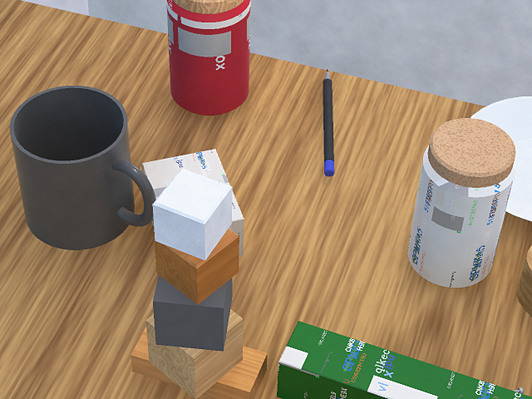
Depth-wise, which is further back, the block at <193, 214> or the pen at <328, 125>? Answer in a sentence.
Between the block at <193, 214> and the pen at <328, 125>, the greater distance from the camera belongs to the pen.

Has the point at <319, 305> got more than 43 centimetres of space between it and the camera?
Yes

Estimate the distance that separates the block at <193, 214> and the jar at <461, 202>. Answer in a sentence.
In the real scene, the block at <193, 214> and the jar at <461, 202> are separated by 23.3 centimetres, point to point.

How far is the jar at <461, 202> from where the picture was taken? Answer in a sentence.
From the lens, the jar at <461, 202> is about 84.8 centimetres away.

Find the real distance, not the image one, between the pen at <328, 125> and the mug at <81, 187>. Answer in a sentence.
Taking depth into account, the pen at <328, 125> and the mug at <81, 187> are 25.4 centimetres apart.

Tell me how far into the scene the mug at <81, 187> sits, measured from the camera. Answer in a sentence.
The distance from the camera to the mug at <81, 187> is 89.2 centimetres.

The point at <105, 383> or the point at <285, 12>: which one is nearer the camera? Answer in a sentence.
Comparing how far the point at <105, 383> and the point at <285, 12> are from the camera, the nearer is the point at <105, 383>.

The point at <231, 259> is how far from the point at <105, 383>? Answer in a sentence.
The vector from the point at <105, 383> to the point at <231, 259> has a length of 16.4 centimetres.

